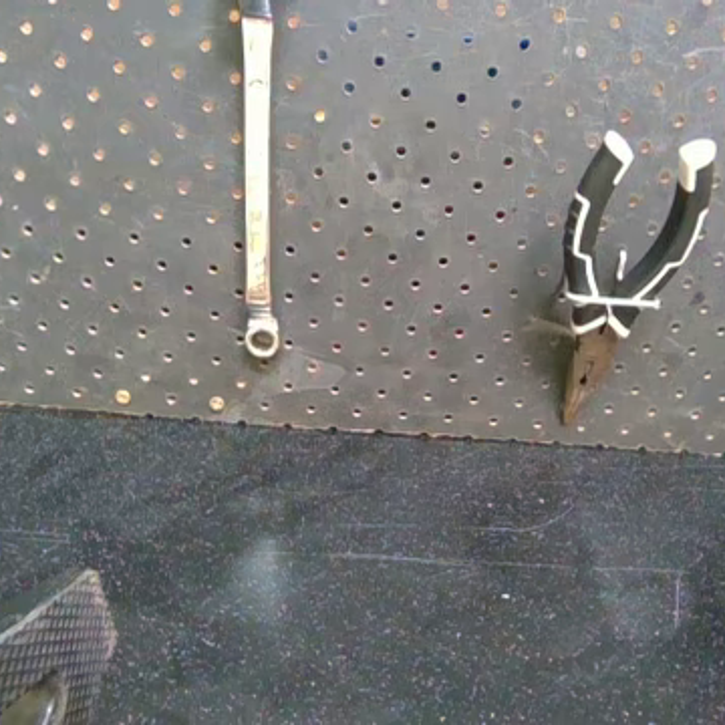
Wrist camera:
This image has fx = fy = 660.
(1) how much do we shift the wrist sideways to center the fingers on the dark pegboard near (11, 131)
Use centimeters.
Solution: Left by 20.1cm
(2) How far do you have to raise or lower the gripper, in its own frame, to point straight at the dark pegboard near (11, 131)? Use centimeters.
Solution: Up by 3.6cm
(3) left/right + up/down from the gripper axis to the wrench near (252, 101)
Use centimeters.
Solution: Left by 8.5cm, up by 4.9cm
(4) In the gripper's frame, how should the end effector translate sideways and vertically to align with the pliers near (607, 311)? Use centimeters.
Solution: Right by 8.1cm, down by 4.1cm
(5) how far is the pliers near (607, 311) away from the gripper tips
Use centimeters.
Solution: Approximately 24.1cm
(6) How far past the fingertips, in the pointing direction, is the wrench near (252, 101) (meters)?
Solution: Approximately 0.239m
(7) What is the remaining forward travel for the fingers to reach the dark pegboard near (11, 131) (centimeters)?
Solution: Approximately 23.7cm
